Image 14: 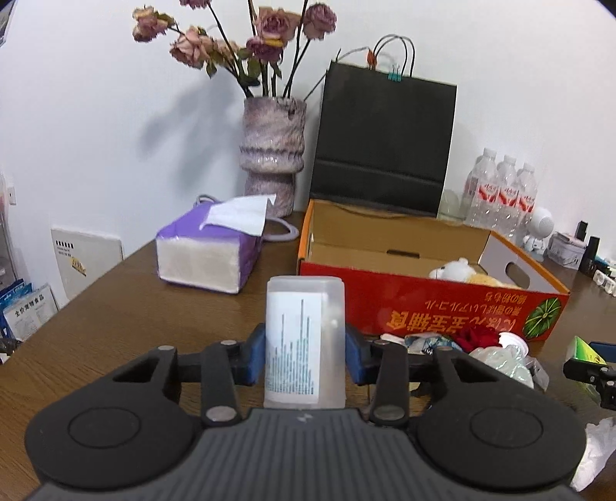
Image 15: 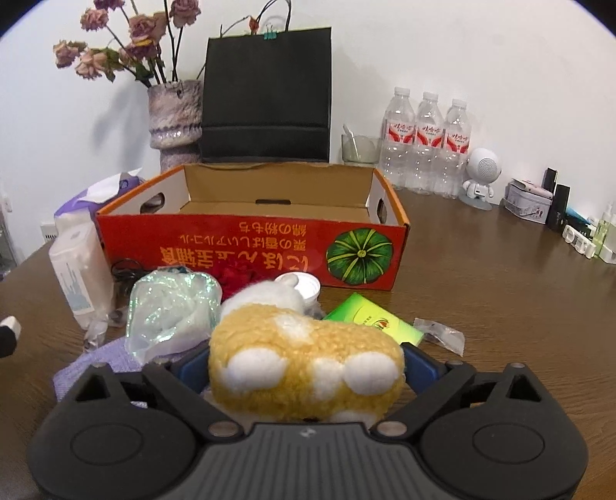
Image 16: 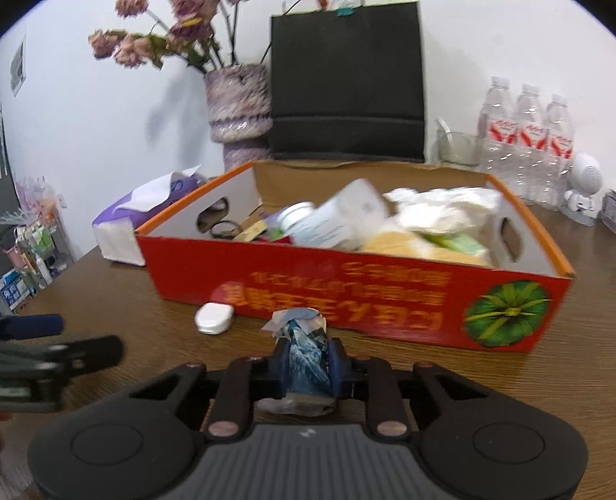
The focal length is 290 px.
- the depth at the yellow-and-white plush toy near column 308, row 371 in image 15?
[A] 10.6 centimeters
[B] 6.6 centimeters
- A
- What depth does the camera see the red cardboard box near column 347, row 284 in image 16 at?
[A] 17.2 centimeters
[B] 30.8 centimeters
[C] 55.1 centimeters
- A
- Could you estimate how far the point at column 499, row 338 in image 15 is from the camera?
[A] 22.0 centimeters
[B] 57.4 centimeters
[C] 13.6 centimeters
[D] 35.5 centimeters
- A
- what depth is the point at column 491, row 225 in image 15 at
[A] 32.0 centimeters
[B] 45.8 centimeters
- B
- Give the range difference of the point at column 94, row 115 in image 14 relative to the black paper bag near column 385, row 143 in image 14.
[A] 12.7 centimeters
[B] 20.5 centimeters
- A
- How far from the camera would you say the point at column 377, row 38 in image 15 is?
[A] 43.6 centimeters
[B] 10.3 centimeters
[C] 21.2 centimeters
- A
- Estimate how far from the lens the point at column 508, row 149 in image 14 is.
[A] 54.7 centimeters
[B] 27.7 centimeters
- A
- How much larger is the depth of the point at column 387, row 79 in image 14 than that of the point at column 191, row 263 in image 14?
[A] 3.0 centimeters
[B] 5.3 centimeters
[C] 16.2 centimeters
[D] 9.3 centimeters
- C
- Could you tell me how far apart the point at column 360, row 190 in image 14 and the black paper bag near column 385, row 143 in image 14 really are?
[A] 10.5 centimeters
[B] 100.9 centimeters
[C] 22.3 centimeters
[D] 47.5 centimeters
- A
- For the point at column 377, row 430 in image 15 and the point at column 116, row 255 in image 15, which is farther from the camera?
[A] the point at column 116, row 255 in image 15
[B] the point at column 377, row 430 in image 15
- A
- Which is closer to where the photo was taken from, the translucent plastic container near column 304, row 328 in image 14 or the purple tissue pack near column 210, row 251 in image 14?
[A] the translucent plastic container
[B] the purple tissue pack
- A
